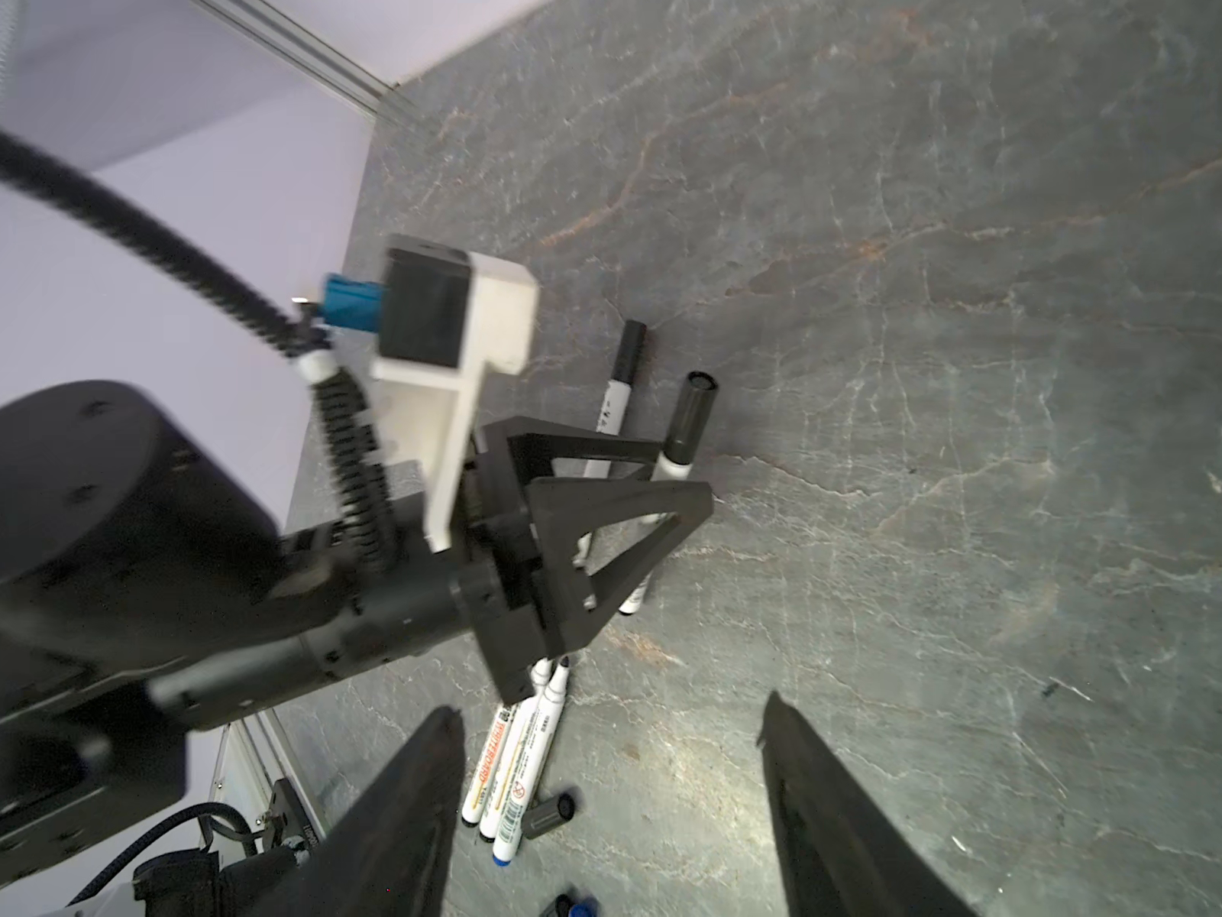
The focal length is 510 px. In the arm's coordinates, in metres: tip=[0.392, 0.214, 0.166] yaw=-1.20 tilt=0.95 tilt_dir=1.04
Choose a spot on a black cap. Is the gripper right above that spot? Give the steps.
Black cap: at (698, 393)
Where the gripper would land: (856, 642)
Offset right in the picture: about -0.024 m
Offset up in the picture: about 0.085 m
Picture right, in the arm's axes = (cos(yaw), sin(yaw)) = (cos(-1.20), sin(-1.20)) = (0.362, -0.932)
Picture up, in the arm's axes = (-sin(yaw), cos(yaw)) = (0.932, 0.362)
Move = offset right * picture right + offset up * picture up = -0.024 * (0.362, -0.932) + 0.085 * (0.932, 0.362) = (0.071, 0.053) m
Goal = tip + move = (0.392, 0.214) + (0.071, 0.053) = (0.463, 0.267) m
Length of the move = sqrt(0.071^2 + 0.053^2) = 0.089 m
Lined up (within 0.02 m)? 0.089 >= 0.02, so no
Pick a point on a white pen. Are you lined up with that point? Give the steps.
White pen: at (545, 720)
Where the gripper would land: (856, 642)
Offset right in the picture: about -0.171 m
Offset up in the picture: about -0.051 m
Picture right, in the arm's axes = (cos(yaw), sin(yaw)) = (cos(-1.20), sin(-1.20)) = (0.362, -0.932)
Picture up, in the arm's axes = (-sin(yaw), cos(yaw)) = (0.932, 0.362)
Move = offset right * picture right + offset up * picture up = -0.171 * (0.362, -0.932) + (-0.051) * (0.932, 0.362) = (-0.109, 0.141) m
Goal = tip + move = (0.392, 0.214) + (-0.109, 0.141) = (0.283, 0.355) m
Length of the move = sqrt((-0.109)^2 + 0.141^2) = 0.178 m
Lined up (within 0.02 m)? 0.178 >= 0.02, so no
